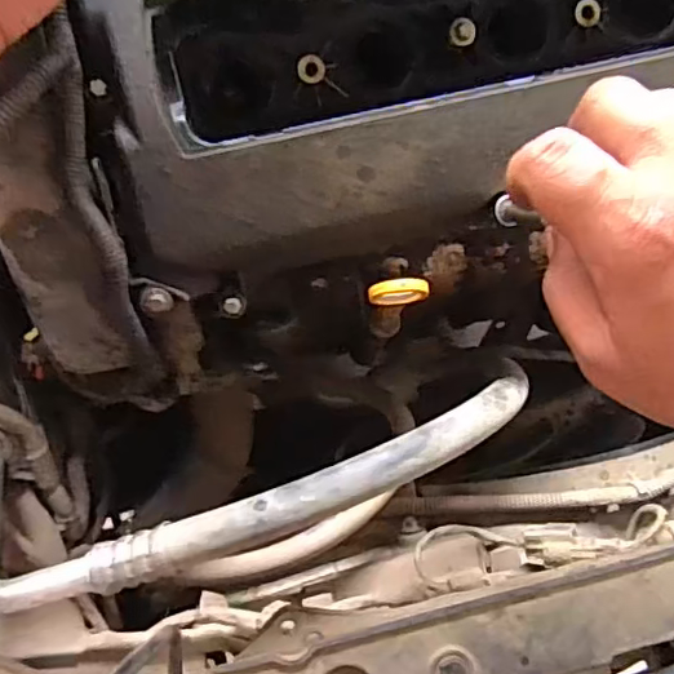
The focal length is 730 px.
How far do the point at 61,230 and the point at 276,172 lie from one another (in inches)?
4.41

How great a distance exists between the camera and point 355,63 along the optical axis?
17.23 inches

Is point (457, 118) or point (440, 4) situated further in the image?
point (440, 4)

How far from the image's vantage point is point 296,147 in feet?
1.233

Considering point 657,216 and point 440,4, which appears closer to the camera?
point 657,216

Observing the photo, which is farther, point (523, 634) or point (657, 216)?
point (523, 634)

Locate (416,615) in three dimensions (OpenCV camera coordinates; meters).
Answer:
(0.045, 0.156, 0.409)

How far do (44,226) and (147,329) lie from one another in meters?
0.075

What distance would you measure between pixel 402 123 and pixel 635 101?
0.139 metres

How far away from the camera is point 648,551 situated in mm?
430

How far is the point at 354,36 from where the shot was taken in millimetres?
433

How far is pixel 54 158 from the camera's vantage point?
1.168ft

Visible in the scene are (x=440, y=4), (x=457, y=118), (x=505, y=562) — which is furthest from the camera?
(x=505, y=562)

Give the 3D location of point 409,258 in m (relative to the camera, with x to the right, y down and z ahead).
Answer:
(0.056, -0.059, 0.553)

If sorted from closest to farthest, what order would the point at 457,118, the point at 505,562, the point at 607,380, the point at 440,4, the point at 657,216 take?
the point at 657,216
the point at 607,380
the point at 457,118
the point at 440,4
the point at 505,562

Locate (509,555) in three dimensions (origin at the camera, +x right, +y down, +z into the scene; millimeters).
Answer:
(118, 149, 496)

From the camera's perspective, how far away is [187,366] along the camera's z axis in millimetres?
431

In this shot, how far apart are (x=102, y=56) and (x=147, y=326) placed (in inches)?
5.47

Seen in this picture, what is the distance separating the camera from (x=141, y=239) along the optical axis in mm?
384

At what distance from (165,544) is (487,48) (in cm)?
34.0

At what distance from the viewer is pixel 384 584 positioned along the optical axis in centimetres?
51.0

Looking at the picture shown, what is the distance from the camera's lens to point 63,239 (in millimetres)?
375

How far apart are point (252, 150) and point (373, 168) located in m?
0.065
